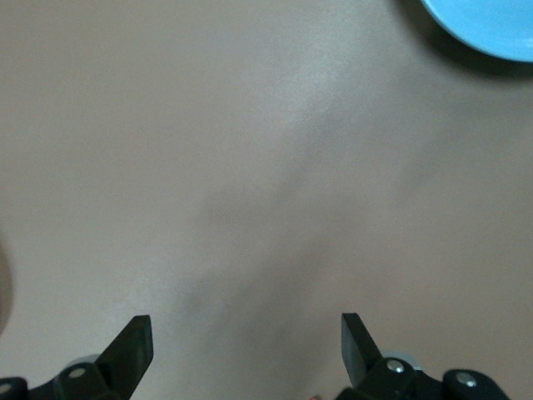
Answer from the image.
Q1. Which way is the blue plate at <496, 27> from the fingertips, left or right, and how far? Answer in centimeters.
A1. right: 17.9 cm

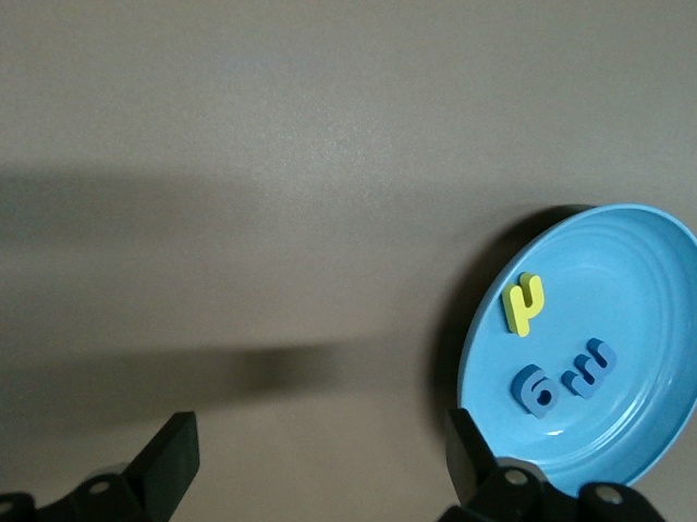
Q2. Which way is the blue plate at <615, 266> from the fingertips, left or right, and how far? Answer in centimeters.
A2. right: 18.3 cm

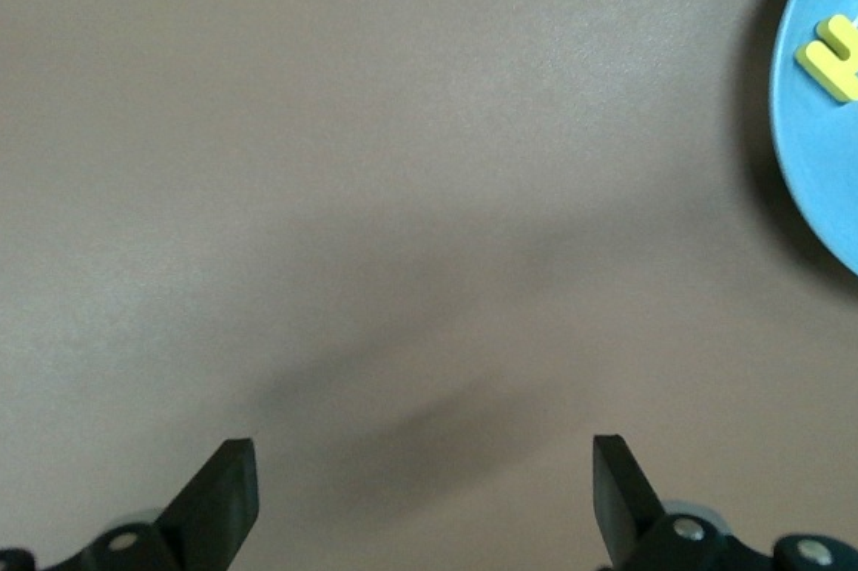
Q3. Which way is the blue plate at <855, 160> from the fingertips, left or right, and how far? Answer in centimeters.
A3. right: 18.8 cm

